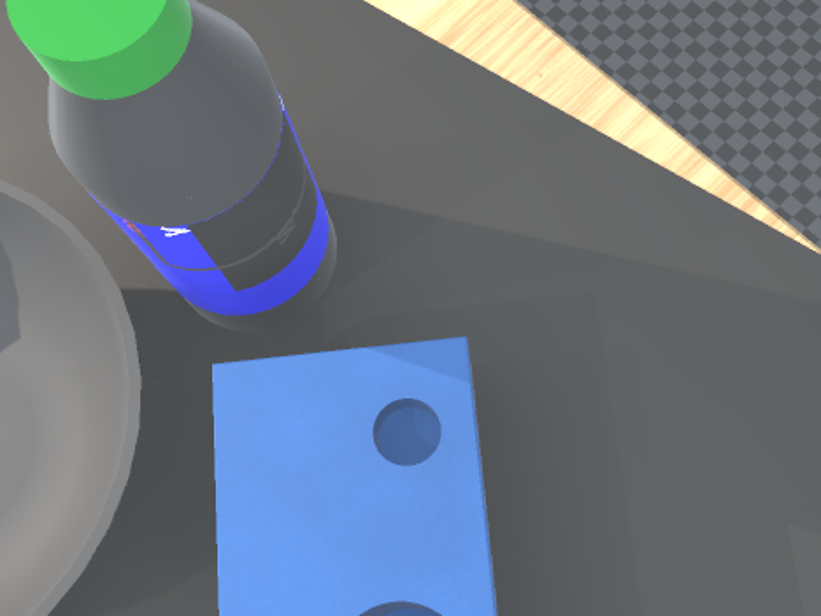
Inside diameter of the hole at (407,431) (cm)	1.7
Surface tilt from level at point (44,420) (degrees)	2
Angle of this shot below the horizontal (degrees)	70
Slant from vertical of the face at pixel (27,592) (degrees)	42
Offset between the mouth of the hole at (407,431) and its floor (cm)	0.9
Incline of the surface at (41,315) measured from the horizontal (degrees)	37
